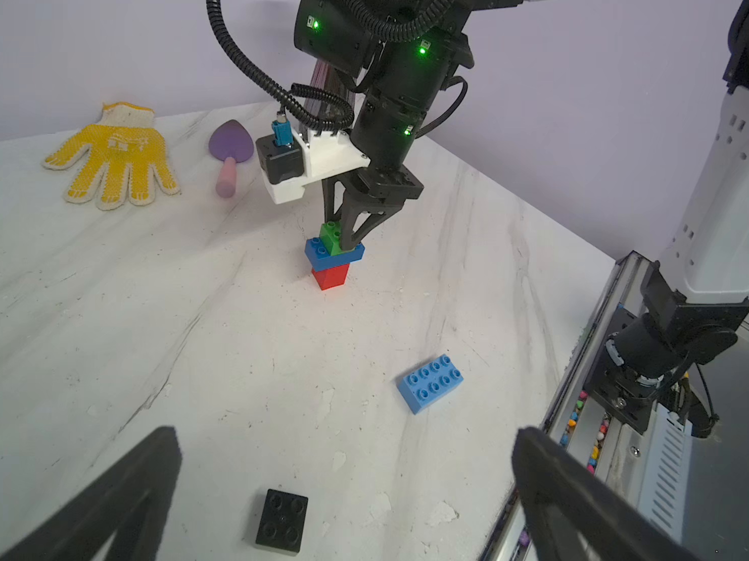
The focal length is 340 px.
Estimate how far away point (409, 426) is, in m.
0.335
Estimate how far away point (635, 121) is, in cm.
61.1
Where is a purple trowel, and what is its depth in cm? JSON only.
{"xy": [231, 149], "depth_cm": 56.6}
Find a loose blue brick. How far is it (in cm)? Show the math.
Location: (430, 383)
Opposite edges: (404, 399), (454, 365)
Span in the image = √((454 − 404)² + (399 − 365)²) = 60 px
Physical span ≈ 6.7 cm
Distance from the camera = focal length × physical span ÷ span in the image = 340 × 6.7 ÷ 60 = 38.0 cm
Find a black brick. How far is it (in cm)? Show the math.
Location: (282, 518)
Opposite edges: (260, 517), (304, 527)
Span in the image = √((304 − 260)² + (527 − 517)²) = 45 px
Physical span ≈ 3.2 cm
Distance from the camera = focal length × physical span ÷ span in the image = 340 × 3.2 ÷ 45 = 24.2 cm
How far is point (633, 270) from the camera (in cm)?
64.0
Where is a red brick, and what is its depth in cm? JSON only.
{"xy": [329, 275], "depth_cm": 41.2}
